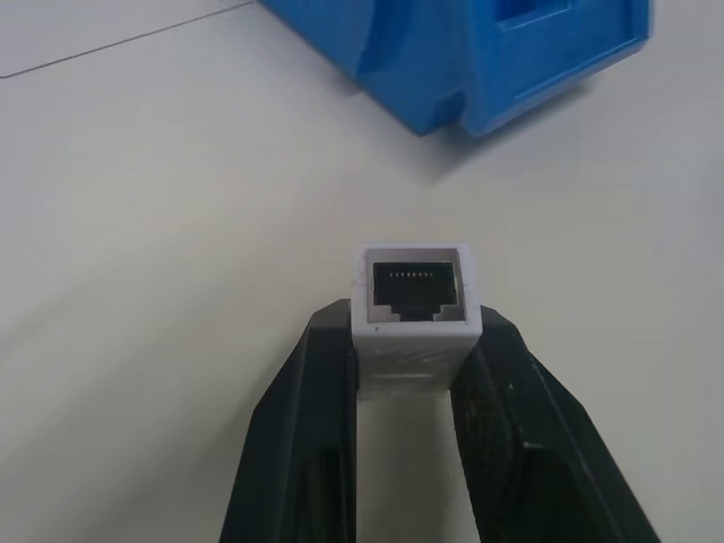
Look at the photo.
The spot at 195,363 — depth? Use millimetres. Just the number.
105

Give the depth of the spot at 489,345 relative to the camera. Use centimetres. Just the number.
7.3

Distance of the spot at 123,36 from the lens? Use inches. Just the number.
6.7

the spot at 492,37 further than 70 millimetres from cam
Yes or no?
Yes.

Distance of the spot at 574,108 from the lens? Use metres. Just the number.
0.198

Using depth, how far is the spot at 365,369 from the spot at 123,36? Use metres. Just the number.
0.166

